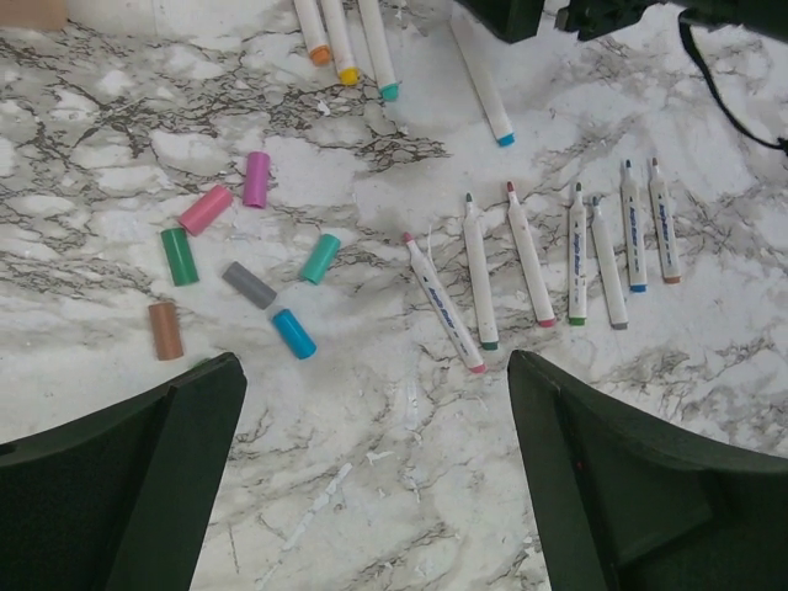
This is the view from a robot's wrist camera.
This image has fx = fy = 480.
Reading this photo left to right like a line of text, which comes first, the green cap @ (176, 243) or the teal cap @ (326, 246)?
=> The green cap
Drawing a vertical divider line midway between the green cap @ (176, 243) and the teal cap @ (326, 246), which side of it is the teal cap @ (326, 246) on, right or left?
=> Right
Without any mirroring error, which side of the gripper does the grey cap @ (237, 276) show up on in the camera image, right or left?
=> Left
